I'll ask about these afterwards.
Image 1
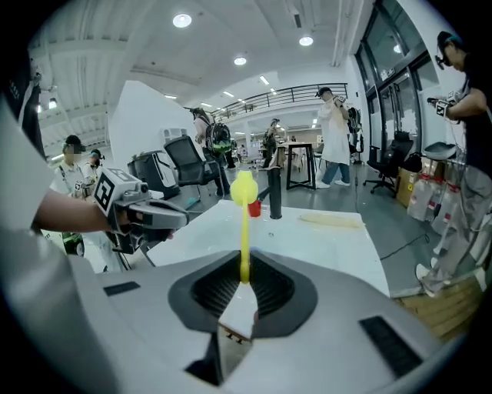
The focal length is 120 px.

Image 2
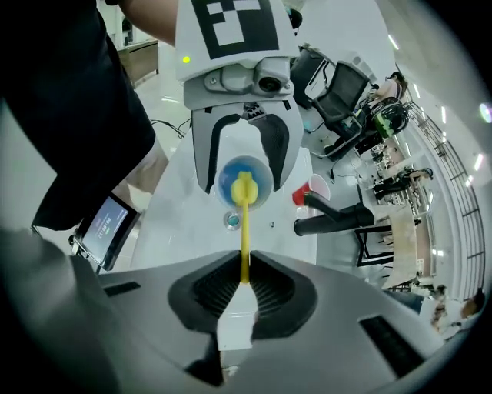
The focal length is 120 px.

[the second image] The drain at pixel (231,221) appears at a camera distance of 0.25 m.
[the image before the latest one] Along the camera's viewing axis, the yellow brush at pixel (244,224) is 0.13 m out.
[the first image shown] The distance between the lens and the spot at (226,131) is 1.23 m.
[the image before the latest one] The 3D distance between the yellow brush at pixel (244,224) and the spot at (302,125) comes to 5.96 m.
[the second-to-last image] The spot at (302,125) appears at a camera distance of 4.50 m.
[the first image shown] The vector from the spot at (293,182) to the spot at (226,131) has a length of 1.43 m.
